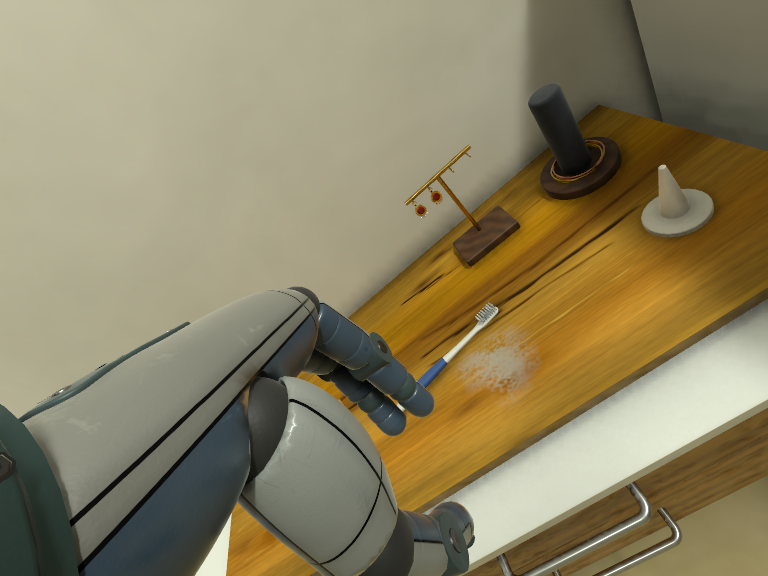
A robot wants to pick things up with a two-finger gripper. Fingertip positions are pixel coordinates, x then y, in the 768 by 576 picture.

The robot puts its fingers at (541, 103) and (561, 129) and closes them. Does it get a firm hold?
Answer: Yes

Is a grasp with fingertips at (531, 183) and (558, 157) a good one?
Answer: No

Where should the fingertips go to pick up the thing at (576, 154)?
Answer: [[530, 129], [578, 100]]

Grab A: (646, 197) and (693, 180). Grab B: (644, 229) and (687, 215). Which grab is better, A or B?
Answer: A

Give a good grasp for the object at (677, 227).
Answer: [[648, 196], [692, 182]]

